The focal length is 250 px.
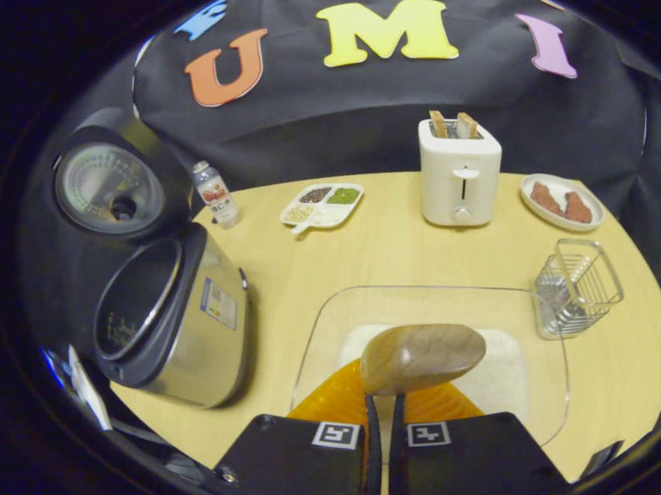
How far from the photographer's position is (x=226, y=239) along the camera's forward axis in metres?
0.560

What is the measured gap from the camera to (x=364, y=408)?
0.262 ft

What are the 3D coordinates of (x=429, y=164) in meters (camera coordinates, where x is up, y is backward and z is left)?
(0.141, -0.320, -0.138)

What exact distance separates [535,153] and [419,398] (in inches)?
31.45

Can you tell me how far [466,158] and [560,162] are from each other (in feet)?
1.873

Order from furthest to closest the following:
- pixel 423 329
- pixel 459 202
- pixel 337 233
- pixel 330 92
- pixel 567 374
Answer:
1. pixel 330 92
2. pixel 337 233
3. pixel 459 202
4. pixel 567 374
5. pixel 423 329

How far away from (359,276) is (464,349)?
0.301 m

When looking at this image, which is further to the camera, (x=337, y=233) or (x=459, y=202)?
(x=337, y=233)

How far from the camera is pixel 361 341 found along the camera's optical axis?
0.903 feet

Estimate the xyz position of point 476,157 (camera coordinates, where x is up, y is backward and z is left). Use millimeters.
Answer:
(149, -277, -195)

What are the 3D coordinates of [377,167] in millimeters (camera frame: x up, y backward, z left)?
(271, -678, -129)

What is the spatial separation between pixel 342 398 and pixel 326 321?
0.762ft

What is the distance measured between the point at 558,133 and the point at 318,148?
0.737 meters

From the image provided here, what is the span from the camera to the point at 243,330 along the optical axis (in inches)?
11.49

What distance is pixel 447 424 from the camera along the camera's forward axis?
54 mm

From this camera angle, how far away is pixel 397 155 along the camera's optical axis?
634 mm

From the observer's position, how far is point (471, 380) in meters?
0.181

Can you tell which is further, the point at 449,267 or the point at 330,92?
the point at 330,92

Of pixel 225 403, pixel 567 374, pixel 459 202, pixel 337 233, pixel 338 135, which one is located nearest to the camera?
pixel 567 374

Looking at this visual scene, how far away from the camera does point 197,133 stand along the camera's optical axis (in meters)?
0.648

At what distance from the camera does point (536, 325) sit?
205mm

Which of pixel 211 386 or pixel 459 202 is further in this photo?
pixel 459 202

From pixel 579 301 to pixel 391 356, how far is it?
252mm
